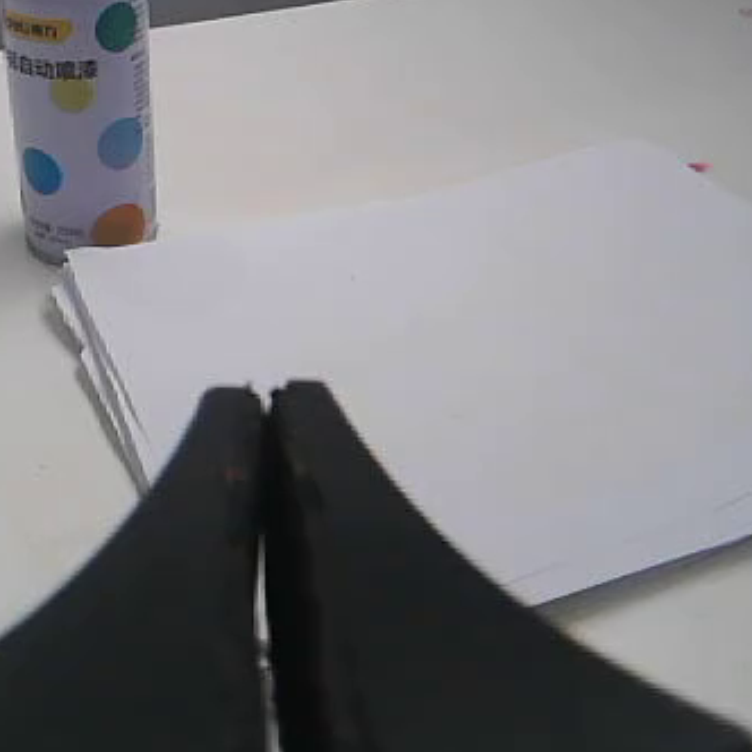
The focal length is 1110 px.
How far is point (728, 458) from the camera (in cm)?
37.6
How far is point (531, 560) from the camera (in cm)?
33.8
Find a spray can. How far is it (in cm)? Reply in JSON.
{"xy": [78, 82], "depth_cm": 44.5}
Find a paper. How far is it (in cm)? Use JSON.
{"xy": [533, 354], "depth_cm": 42.4}
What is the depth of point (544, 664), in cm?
6.8
